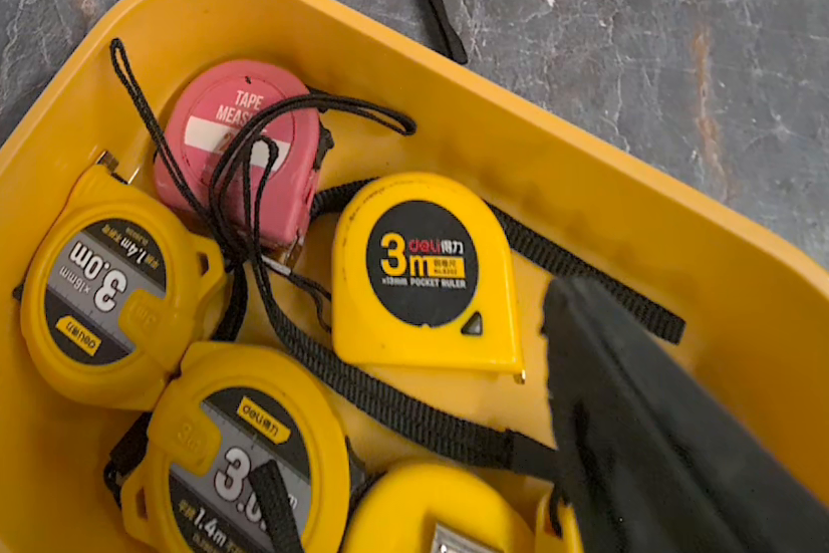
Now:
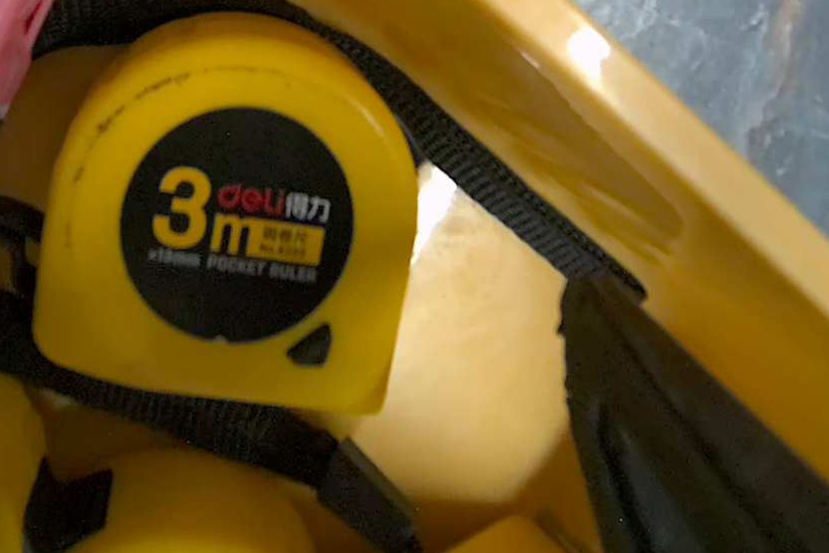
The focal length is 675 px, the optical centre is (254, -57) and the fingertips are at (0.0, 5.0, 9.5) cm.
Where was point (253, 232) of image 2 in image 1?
[429, 263]
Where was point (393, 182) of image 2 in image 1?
[491, 229]
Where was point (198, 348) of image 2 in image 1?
[415, 332]
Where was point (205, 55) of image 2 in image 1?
[390, 180]
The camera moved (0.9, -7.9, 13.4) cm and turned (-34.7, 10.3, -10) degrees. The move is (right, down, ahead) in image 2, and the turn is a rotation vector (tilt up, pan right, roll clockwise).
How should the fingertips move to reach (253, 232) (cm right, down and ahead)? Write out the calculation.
Match in image 1: (429, 263)
Lens distortion: small
Corrected for the turn = (429, 263) rotated by (34.7, -10.3, 10) degrees = (274, -157)
Parallax in y = -157 - 232 = -389 px
Pixels from centre = -157 - (-57) = -100 px
Depth = (focal length * move down - pixels from centre * move ahead) / parallax = (675 * (-7.9) - (-100) * 13.4) / (-389) = (-5332.5 - (-1340)) / (-389) = -3992.5 / (-389) = 10.3 cm
Right of the camera ≈ 0.0 cm
Down from the camera ≈ 4.1 cm
From the fingertips = (right, down, depth) - fingertips = (0.0, 4.1, 10.3) - (0.0, 5.0, 9.5) = (0.0, -0.9, 0.8) cm
Would closing now pinch that exact spot? maybe
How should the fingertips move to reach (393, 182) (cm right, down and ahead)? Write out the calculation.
Match in image 1: (491, 229)
Lens distortion: small
Corrected for the turn = (491, 229) rotated by (34.7, -10.3, 10) degrees = (335, -176)
Parallax in y = -176 - 182 = -358 px
Pixels from centre = -176 - (-57) = -119 px
Depth = (focal length * move down - pixels from centre * move ahead) / parallax = (675 * (-7.9) - (-119) * 13.4) / (-358) = (-5332.5 - (-1594.6)) / (-358) = -3737.9 / (-358) = 10.4 cm
Right of the camera ≈ 2.1 cm
Down from the camera ≈ 3.5 cm
From the fingertips = (right, down, depth) - fingertips = (2.1, 3.5, 10.4) - (0.0, 5.0, 9.5) = (2.1, -1.5, 0.9) cm
Would closing now pinch that exact spot? maybe
